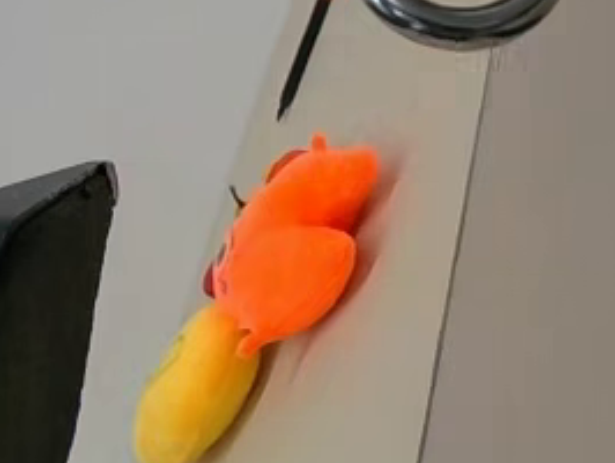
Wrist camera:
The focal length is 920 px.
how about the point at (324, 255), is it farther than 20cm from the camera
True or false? true
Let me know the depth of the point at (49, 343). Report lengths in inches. 3.3
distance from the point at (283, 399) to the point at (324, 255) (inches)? 2.8
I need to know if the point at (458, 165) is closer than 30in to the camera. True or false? true
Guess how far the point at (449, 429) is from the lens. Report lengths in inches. 10.6
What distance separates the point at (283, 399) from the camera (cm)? 41.0
